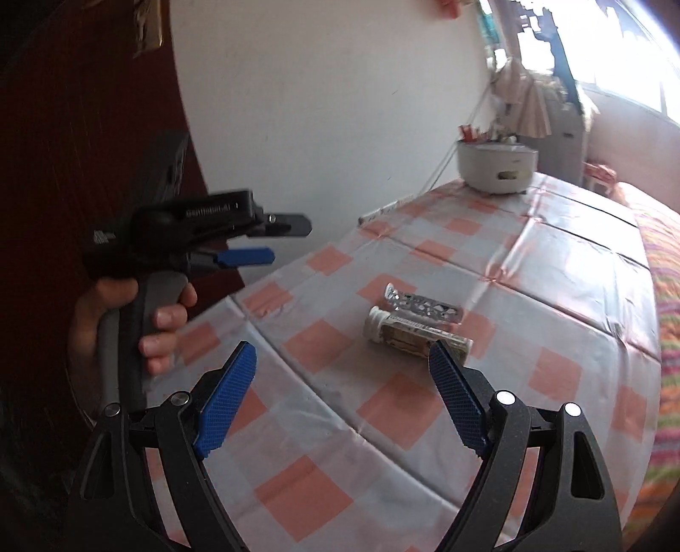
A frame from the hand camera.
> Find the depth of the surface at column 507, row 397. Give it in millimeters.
Estimated at 68 mm.
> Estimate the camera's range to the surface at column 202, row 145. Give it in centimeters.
Its depth is about 40.6 cm.
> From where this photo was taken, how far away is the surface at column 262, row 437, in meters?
Approximately 0.205 m.
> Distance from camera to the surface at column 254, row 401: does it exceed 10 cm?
Yes
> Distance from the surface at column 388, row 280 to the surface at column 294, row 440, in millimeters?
Around 244 mm, point to point.
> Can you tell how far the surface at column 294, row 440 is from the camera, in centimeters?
19.9 cm from the camera.
